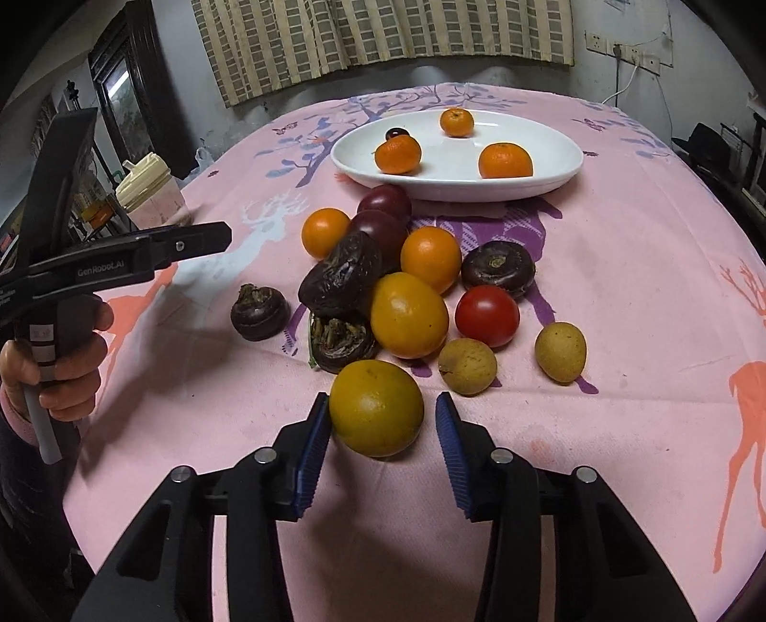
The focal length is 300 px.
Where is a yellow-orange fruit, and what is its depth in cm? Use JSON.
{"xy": [376, 415], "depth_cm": 10.0}
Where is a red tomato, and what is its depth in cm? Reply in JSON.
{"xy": [486, 316], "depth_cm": 12.6}
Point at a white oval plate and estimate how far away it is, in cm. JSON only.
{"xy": [551, 142], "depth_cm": 24.3}
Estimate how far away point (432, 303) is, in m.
0.129
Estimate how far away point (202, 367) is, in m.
0.167
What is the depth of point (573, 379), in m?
0.114
